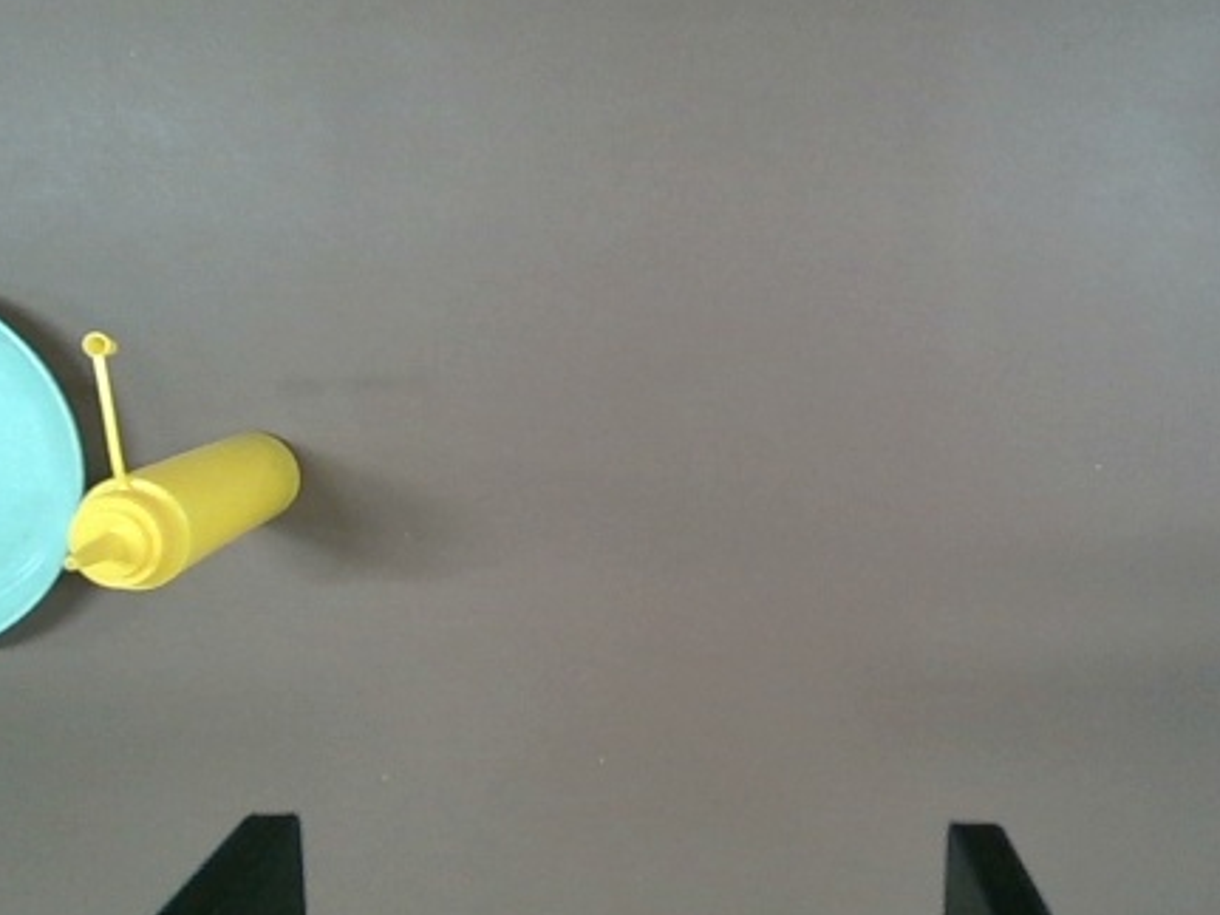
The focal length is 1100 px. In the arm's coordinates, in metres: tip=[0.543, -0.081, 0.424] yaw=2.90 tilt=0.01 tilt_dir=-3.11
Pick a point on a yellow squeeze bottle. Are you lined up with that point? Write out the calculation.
Yellow squeeze bottle: pixel (154, 519)
Spot straight below the gripper: (666, 470)
Error right in the image ≈ -0.203 m
Error up in the image ≈ 0.002 m
Image right, in the arm's axes = (cos(yaw), sin(yaw)) = (cos(2.90), sin(2.90)) = (-0.971, 0.239)
Image up, in the arm's axes = (-sin(yaw), cos(yaw)) = (-0.239, -0.971)
Move = error right × image right + error up × image up = -0.203 × (-0.971, 0.239) + 0.002 × (-0.239, -0.971) = (0.197, -0.050) m
Goal = tip + move = (0.543, -0.081) + (0.197, -0.050) = (0.740, -0.131) m
Length of the move = √(0.197² + (-0.050)²) = 0.203 m
Lined up (within 0.02 m)? 0.203 ≥ 0.02, so no
